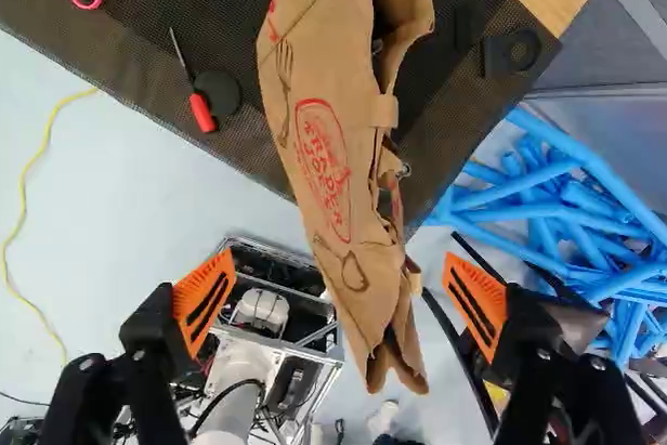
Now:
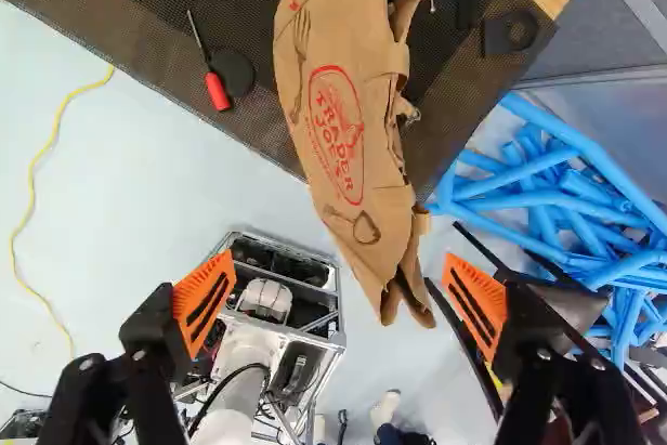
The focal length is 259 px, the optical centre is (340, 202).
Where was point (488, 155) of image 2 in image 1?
[488, 165]
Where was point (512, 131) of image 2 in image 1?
[513, 141]
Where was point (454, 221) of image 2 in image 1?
[453, 231]
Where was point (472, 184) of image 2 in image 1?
[472, 195]
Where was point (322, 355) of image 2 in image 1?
[319, 370]
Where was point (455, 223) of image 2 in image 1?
[454, 233]
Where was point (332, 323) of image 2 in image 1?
[331, 335]
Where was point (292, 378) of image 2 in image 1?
[289, 392]
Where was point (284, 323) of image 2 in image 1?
[280, 336]
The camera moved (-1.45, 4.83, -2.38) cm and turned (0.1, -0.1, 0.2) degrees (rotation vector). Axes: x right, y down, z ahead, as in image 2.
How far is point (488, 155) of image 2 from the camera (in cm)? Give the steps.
Match in image 1: (488, 165)
Lens distortion: small
With the camera's turn undone = (488, 165) rotated by (-0.1, 0.1, -0.2) degrees = (488, 165)
Shift in y = 165 - 155 = 10 px
Pixels from centre = 165 - 202 = -37 px
Depth = (focal length × move down - pixels from centre × move ahead) / shift = (259 × 4.83 - (-37) × (-2.38)) / 10 = (1250.97 - 88.06) / 10 = 1162.91 / 10 = 116.3 cm
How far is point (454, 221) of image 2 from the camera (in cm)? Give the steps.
Match in image 1: (453, 231)
Lens distortion: small
With the camera's turn undone = (453, 231) rotated by (-0.1, 0.1, -0.2) degrees = (454, 231)
Shift in y = 231 - 221 = 10 px
Pixels from centre = 231 - 202 = 29 px
Depth = (focal length × move down - pixels from centre × move ahead) / shift = (259 × 4.83 - 29 × (-2.38)) / 10 = (1250.97 - (-69.02)) / 10 = 1319.99 / 10 = 132.0 cm
